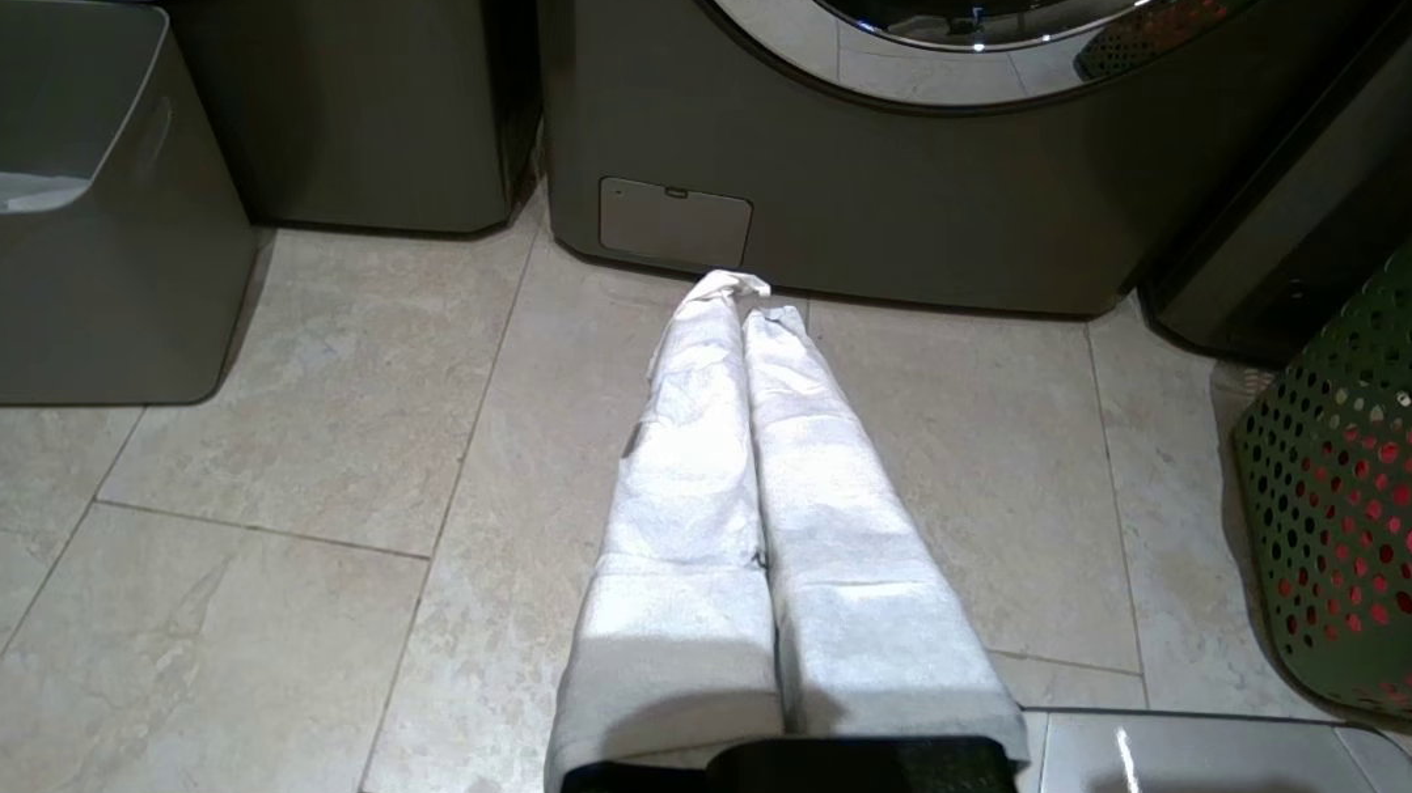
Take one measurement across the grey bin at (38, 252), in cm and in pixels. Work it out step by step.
Physical size: about 37.2 cm
Opposite edges: (38, 0), (38, 403)
Size in the image = 403 - 0 = 403 px
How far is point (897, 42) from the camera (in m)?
0.70
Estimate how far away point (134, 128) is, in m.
0.67
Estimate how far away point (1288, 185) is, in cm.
80.0
